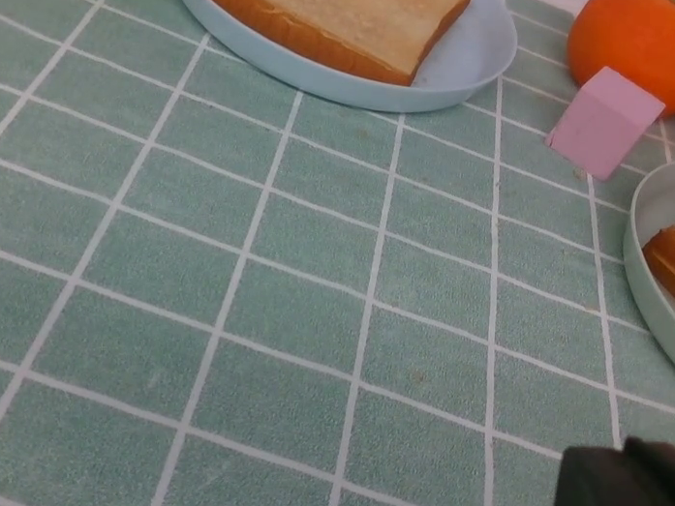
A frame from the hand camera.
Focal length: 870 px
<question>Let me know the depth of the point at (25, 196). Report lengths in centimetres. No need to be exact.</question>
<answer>I'd say 28 centimetres.</answer>
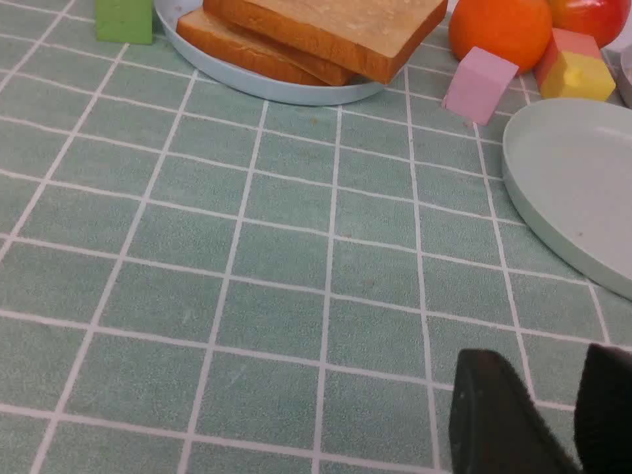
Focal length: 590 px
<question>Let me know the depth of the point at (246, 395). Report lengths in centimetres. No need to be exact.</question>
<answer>I'd say 23 centimetres.</answer>
